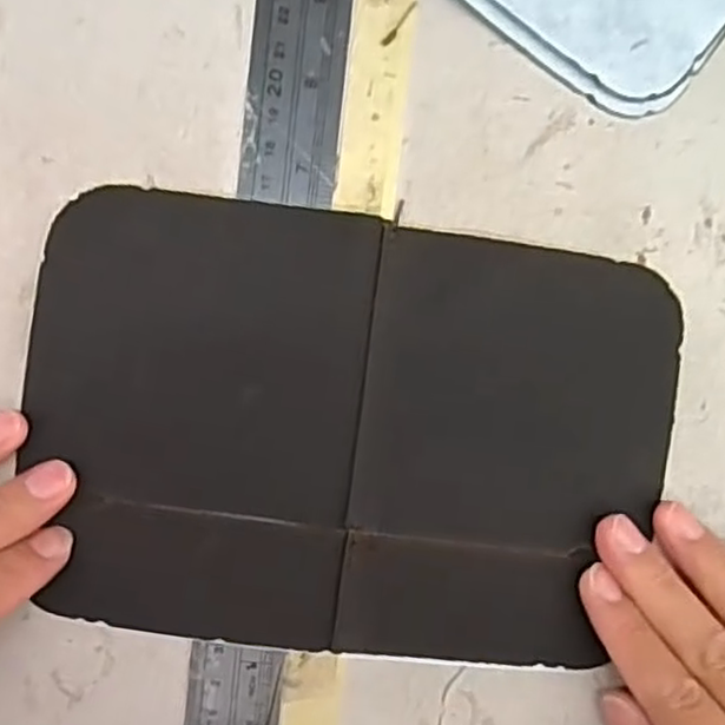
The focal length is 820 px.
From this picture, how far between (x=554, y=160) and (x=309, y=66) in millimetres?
82

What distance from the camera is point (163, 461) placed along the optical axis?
24.8 cm

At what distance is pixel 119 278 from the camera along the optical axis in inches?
9.78

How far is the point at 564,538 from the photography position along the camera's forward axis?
0.259 metres

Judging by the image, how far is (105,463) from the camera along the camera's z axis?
24.5cm

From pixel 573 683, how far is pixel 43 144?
0.234m

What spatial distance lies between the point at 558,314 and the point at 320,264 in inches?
3.06

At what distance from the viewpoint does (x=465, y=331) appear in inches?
10.31

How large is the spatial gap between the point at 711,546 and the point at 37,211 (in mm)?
230

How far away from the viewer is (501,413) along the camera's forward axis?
0.263 m

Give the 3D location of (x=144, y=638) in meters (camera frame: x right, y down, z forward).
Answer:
(-0.067, 0.084, 0.243)

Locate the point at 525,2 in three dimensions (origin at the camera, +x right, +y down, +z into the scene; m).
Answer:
(0.049, -0.108, 0.260)

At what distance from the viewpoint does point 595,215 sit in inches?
10.51

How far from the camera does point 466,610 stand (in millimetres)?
251

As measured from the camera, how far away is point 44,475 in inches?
9.26

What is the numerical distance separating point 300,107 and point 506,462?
0.127 meters

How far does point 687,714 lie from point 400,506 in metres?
0.103

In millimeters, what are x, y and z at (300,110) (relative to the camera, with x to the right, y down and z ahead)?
(-19, -76, 258)
